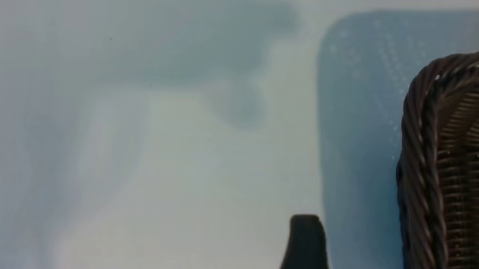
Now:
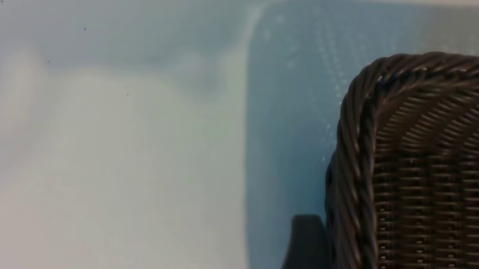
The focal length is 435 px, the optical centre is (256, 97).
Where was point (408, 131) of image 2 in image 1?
[471, 127]
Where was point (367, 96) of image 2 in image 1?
[426, 93]
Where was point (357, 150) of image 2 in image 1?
[421, 141]
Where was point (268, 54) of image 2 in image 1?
[334, 65]
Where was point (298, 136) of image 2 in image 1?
[367, 136]
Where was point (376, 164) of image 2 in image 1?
[443, 158]
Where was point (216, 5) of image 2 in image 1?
[287, 27]
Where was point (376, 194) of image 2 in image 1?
[444, 185]
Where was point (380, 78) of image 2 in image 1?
[437, 76]
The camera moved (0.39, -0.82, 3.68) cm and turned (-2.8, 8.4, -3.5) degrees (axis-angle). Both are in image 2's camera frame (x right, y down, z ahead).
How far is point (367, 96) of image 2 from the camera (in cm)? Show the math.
Same point in image 1: (426, 93)
Lens distortion: small
Without the rotation = (426, 93) rotated by (2.8, -8.4, 3.5) degrees = (357, 80)
Parallax in y = 80 − 96 = -16 px
Pixels from centre = 80 − 97 = -17 px
Depth = (focal length × move down − pixels from centre × move ahead) / parallax = (435 × (-0.82) − (-17) × 3.68) / (-16) = (-356.7 − (-62.56)) / (-16) = -294.14 / (-16) = 18.4 cm
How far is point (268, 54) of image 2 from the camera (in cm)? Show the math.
Same point in image 1: (334, 65)
Lens distortion: small
Without the rotation = (334, 65) rotated by (2.8, -8.4, 3.5) degrees = (272, 47)
Parallax in y = 47 − 54 = -7 px, too small to triangulate
Depth ≈ 24.7 cm
